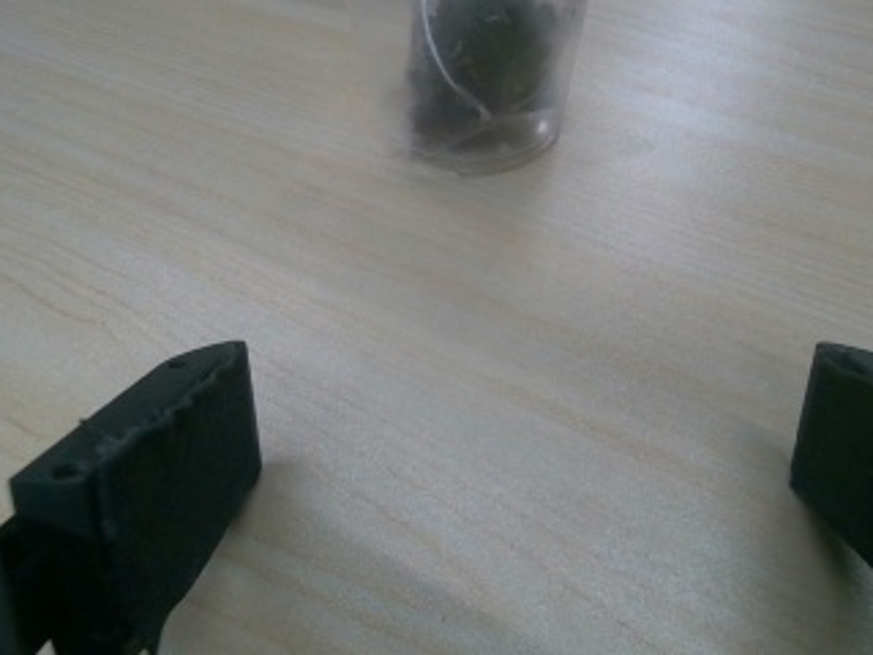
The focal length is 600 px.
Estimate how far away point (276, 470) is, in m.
0.10
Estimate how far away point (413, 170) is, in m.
0.15
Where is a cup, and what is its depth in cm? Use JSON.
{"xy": [486, 83], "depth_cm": 12.9}
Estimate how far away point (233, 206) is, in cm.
14.0
